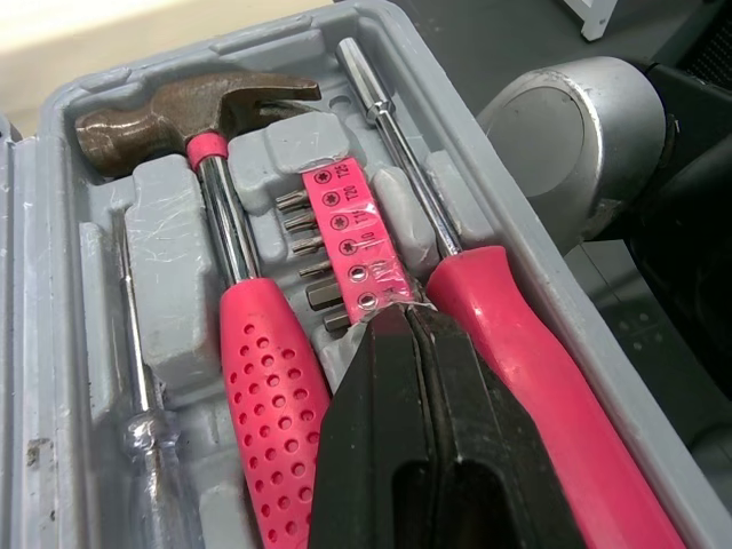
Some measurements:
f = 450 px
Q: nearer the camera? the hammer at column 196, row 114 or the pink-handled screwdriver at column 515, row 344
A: That's the pink-handled screwdriver.
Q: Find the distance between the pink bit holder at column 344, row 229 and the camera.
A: 11.2 cm or so.
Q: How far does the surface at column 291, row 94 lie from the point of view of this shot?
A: Roughly 13.7 cm from the viewpoint.
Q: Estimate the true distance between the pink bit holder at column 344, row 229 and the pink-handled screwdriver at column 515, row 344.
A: Around 4.8 cm.
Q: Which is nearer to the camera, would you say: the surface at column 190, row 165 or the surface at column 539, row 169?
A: That would be the surface at column 190, row 165.
